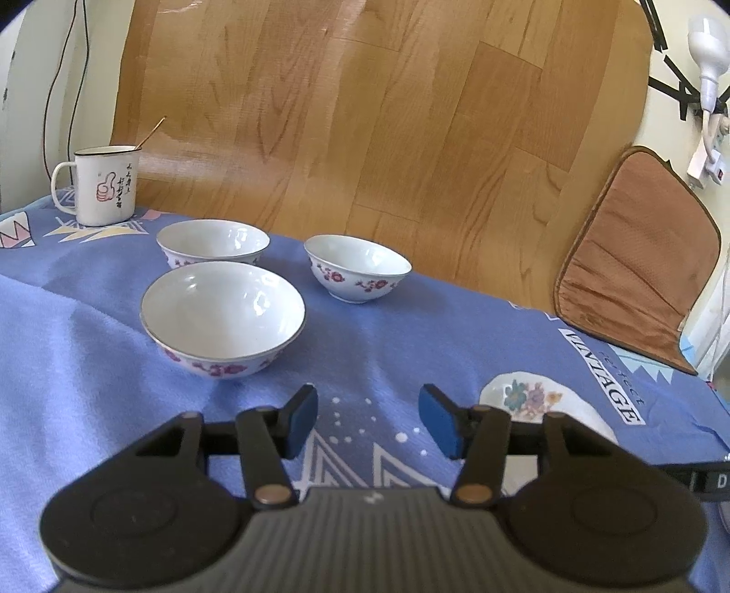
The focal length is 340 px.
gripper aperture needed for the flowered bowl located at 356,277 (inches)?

Approx. 2.9 in

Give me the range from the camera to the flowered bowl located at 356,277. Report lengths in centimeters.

Approx. 25.3 cm

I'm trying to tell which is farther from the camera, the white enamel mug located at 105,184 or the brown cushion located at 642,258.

The brown cushion

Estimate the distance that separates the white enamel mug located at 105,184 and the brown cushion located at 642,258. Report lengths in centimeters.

Approx. 74.5 cm

